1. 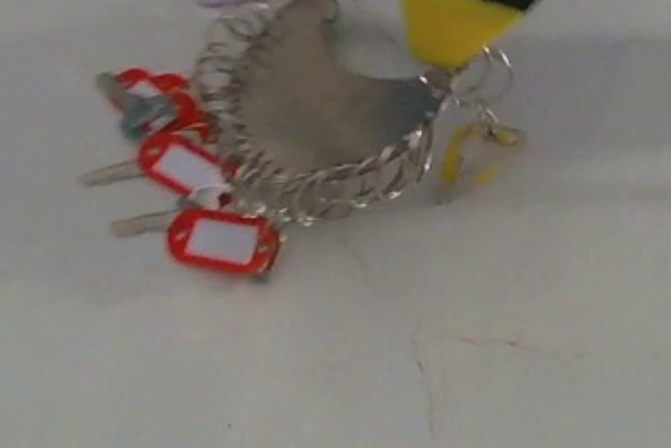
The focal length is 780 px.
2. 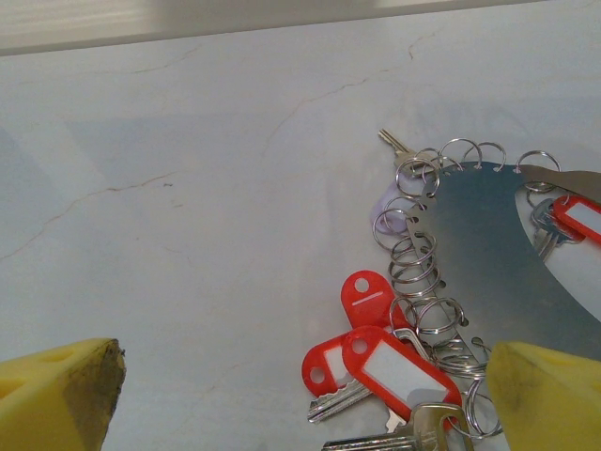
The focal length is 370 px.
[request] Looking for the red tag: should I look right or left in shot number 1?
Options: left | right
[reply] left
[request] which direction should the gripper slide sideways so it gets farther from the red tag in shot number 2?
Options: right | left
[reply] left
